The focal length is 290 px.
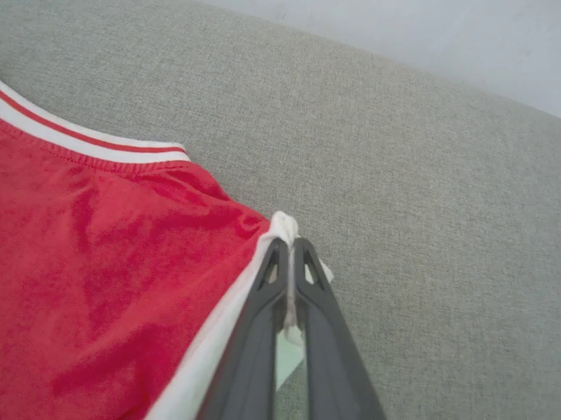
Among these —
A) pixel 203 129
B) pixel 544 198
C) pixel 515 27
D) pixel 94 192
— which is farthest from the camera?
pixel 515 27

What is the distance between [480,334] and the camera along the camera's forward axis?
0.163m

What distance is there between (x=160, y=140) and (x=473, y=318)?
21.4 cm

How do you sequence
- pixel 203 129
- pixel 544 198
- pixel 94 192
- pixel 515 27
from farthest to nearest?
1. pixel 515 27
2. pixel 544 198
3. pixel 203 129
4. pixel 94 192

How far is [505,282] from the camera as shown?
0.180m

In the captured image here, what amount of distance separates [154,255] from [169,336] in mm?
37

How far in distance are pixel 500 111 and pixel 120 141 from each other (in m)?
0.329

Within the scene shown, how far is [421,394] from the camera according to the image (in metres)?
0.144

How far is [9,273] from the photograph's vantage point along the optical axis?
0.123m

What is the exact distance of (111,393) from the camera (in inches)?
4.44

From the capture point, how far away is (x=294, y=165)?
18.5 cm

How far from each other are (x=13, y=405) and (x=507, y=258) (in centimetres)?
27.3

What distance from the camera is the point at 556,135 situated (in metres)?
0.275

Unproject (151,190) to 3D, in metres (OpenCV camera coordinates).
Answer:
(-0.066, -0.010, 0.149)

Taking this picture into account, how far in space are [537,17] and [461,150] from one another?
24.3 cm

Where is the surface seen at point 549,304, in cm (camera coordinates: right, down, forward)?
(17.9, 6.4, 18.1)

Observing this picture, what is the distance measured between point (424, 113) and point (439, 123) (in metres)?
0.015

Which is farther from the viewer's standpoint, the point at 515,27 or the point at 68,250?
the point at 515,27

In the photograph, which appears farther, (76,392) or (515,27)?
(515,27)

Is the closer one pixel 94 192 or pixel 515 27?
pixel 94 192

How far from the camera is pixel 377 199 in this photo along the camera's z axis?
0.613ft

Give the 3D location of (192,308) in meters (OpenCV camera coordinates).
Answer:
(-0.038, 0.043, 0.127)

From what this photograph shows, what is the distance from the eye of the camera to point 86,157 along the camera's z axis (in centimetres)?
15.7
